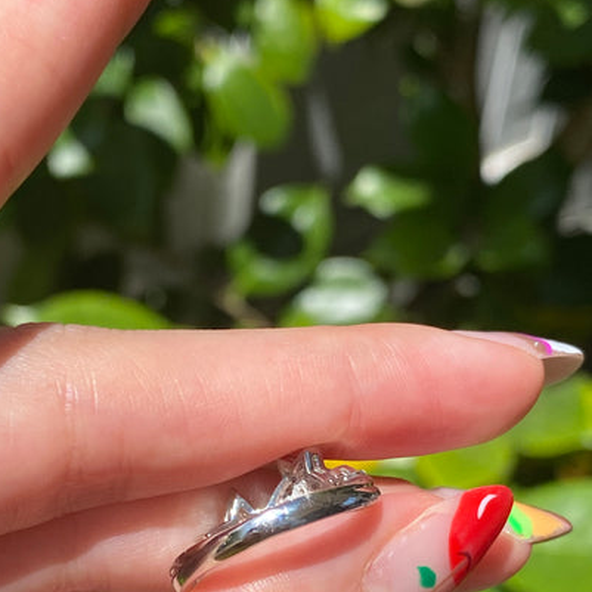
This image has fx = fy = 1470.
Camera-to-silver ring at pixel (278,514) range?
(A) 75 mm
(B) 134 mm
(B)
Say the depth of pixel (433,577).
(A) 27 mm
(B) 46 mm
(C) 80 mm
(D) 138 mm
(D)
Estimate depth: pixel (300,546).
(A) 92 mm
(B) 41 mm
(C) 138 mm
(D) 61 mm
(C)
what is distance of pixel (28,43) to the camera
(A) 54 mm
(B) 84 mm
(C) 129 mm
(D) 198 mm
(C)
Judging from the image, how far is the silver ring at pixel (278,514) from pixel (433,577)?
17 mm
